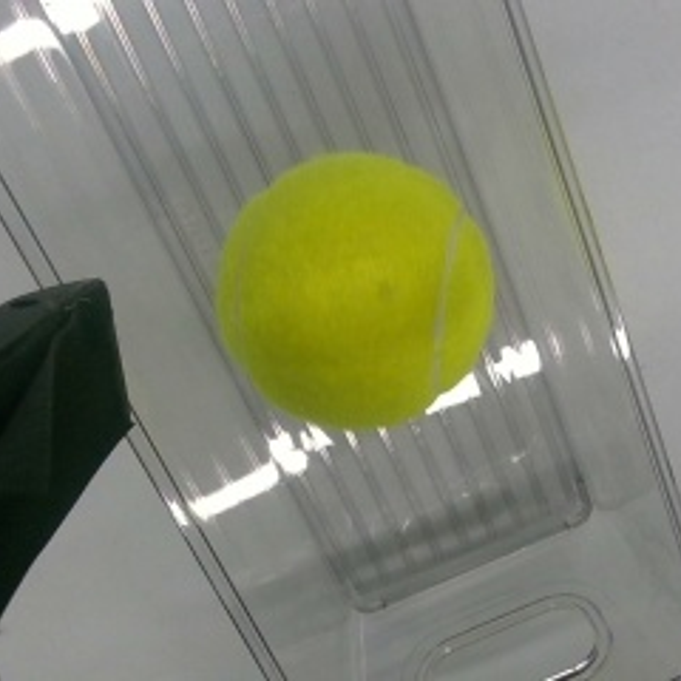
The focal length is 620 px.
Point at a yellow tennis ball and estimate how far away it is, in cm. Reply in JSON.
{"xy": [358, 293], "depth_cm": 12.3}
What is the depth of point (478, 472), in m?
0.21
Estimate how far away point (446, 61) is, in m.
0.18
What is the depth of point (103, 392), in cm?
7.9
